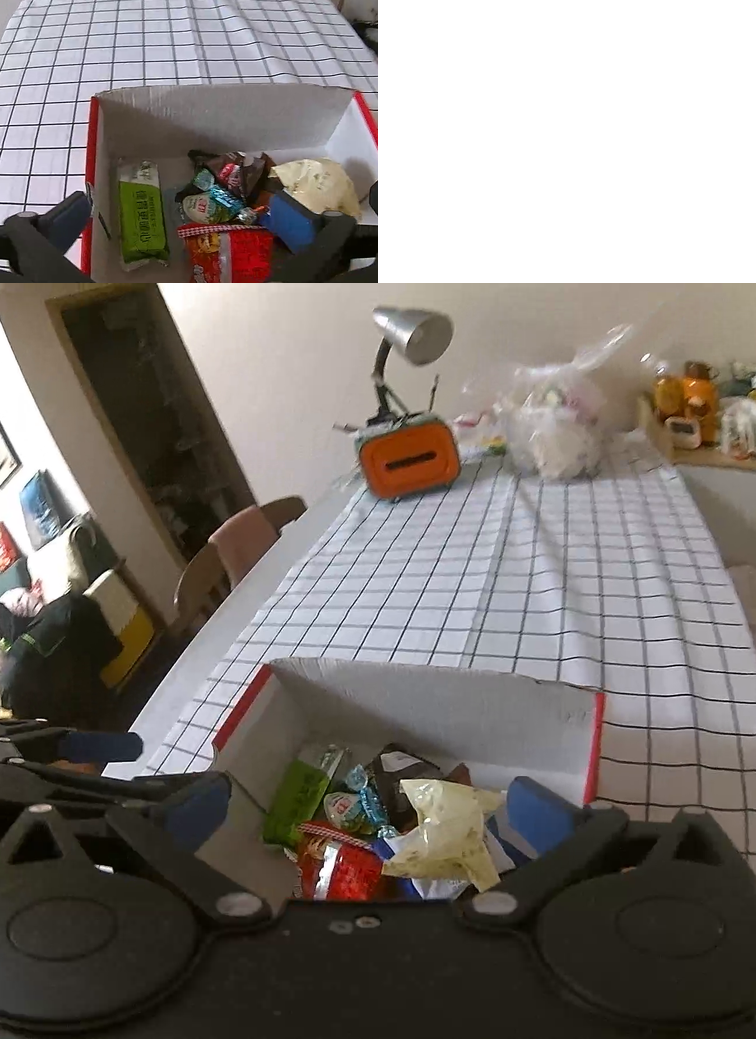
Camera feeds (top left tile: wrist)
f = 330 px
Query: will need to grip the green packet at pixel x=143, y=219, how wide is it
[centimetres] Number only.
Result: 4.5
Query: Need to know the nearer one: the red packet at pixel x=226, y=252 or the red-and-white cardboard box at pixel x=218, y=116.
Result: red packet
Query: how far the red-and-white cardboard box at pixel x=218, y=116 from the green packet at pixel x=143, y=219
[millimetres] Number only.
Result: 132
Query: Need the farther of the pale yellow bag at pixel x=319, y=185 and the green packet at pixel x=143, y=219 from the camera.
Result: green packet
